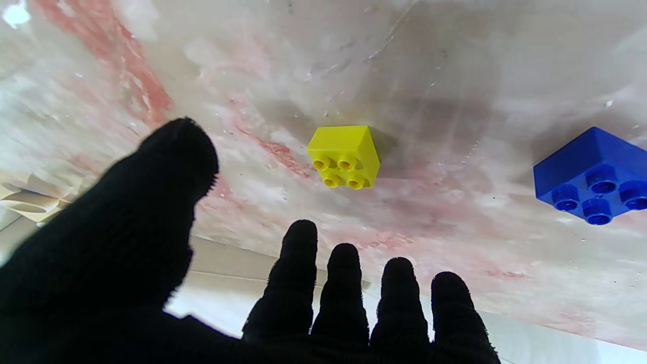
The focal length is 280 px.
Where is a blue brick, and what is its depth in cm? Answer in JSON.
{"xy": [594, 174], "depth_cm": 10.8}
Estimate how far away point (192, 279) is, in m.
0.41
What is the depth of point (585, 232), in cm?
16.6
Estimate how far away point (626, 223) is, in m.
0.15
